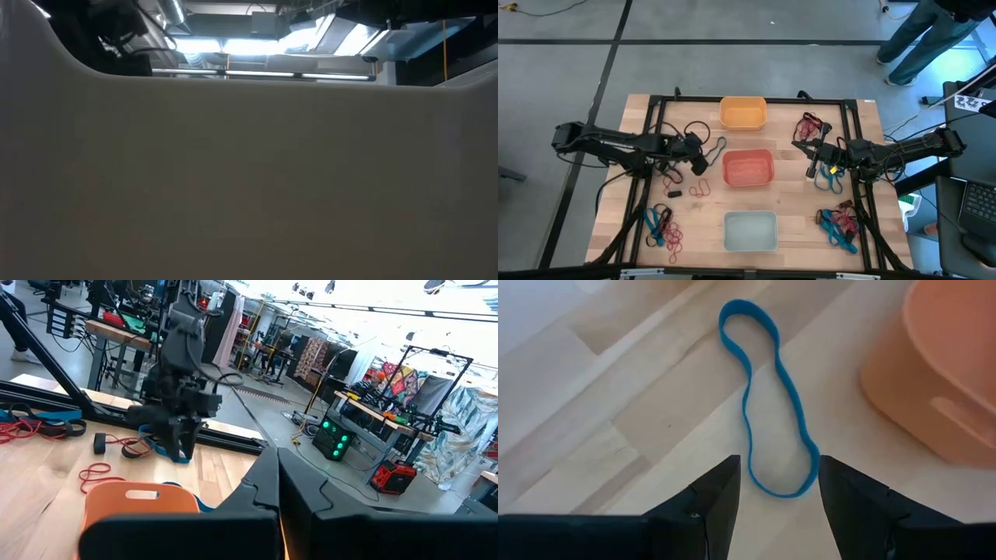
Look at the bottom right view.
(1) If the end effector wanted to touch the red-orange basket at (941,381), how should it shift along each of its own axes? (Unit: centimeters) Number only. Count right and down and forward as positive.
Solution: (8.3, -3.3, 2.4)
